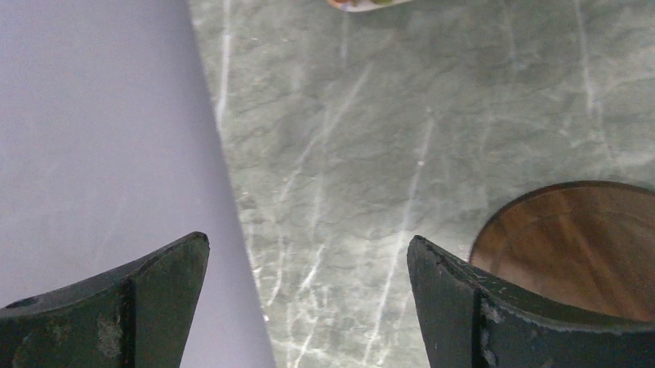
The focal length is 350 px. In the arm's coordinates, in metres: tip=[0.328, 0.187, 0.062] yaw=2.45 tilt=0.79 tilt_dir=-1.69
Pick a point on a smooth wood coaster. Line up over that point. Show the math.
Smooth wood coaster: at (572, 242)
Spot straight below the gripper: (354, 210)
Offset right in the picture ≈ 0.099 m
Offset up in the picture ≈ 0.003 m
Picture right, in the arm's axes = (cos(yaw), sin(yaw)) = (cos(2.45), sin(2.45)) = (-0.770, 0.638)
Picture up, in the arm's axes = (-sin(yaw), cos(yaw)) = (-0.638, -0.770)
Move = offset right × picture right + offset up × picture up = 0.099 × (-0.770, 0.638) + 0.003 × (-0.638, -0.770) = (-0.078, 0.061) m
Goal = tip + move = (0.328, 0.187) + (-0.078, 0.061) = (0.250, 0.248) m
Length of the move = √((-0.078)² + 0.061²) = 0.099 m
Lined up already (within 0.02 m)? 0.099 ≥ 0.02, so no
